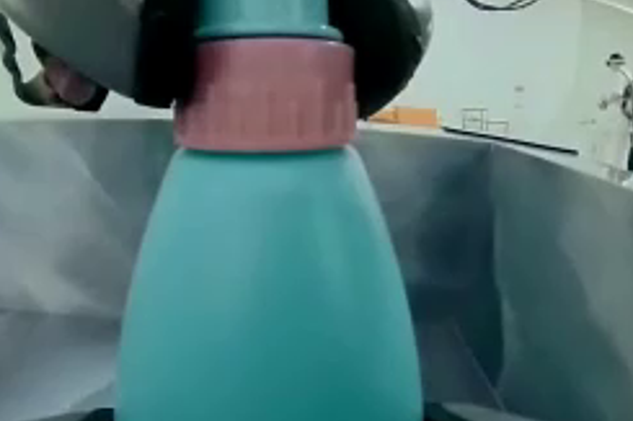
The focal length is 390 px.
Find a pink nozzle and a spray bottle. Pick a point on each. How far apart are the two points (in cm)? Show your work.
Pink nozzle: pixel (262, 96), depth ≈ 5.6 cm
Spray bottle: pixel (269, 375), depth ≈ 5.6 cm
Offset across the image ≈ 4.2 cm
Depth offset = 5.6 − 5.6 = 0.0 cm
Total distance = √(offset across the image² + depth offset²) = √(4.2² + 0.0²) = 4.2 cm
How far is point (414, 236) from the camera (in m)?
0.231
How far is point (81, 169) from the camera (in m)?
0.223
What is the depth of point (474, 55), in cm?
370.9
